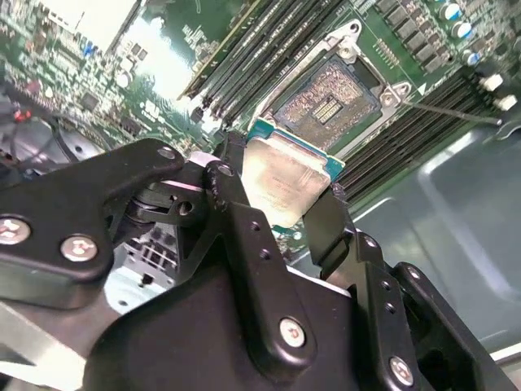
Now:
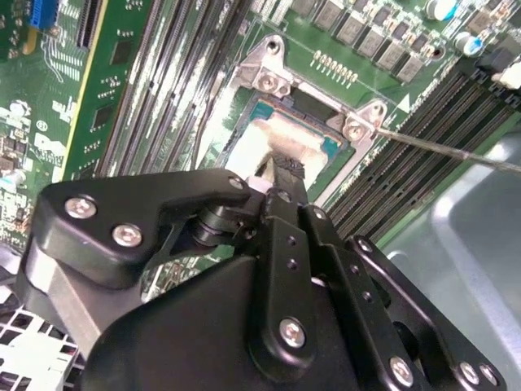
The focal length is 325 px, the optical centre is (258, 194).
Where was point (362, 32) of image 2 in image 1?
[412, 33]
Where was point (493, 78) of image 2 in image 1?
[480, 81]
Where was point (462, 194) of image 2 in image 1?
[442, 161]
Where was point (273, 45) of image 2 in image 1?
[354, 26]
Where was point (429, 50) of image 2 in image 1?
[446, 56]
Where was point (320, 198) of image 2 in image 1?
[347, 146]
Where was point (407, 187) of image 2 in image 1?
[408, 149]
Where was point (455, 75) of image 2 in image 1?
[457, 76]
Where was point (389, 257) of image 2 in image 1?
[382, 202]
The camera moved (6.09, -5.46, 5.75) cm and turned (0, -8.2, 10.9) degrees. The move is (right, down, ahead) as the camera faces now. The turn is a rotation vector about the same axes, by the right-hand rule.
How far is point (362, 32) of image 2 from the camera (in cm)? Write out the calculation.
In image 1: (412, 33)
Lens distortion: small
With the camera's turn undone = (412, 33) rotated by (0, 8.2, -10.9) degrees = (436, -12)
Shift in x = 436 - 362 = 74 px
Pixels from centre = 436 - 258 = 178 px
Depth = (focal length * move right - pixels from centre * move ahead) / shift = (325 * 6.09 - 178 * 5.75) / 74 = (1979.25 - 1023.5) / 74 = 955.75 / 74 = 12.9 cm
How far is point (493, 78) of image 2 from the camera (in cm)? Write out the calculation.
In image 1: (480, 81)
Lens distortion: small
With the camera's turn undone = (480, 81) rotated by (0, 8.2, -10.9) degrees = (526, 19)
Shift in y = 19 - 78 = -59 px
Pixels from centre = 19 - 194 = -175 px
Depth = (focal length * move down - pixels from centre * move ahead) / shift = (325 * (-5.46) - (-175) * 5.75) / (-59) = (-1774.5 - (-1006.25)) / (-59) = -768.25 / (-59) = 13.0 cm
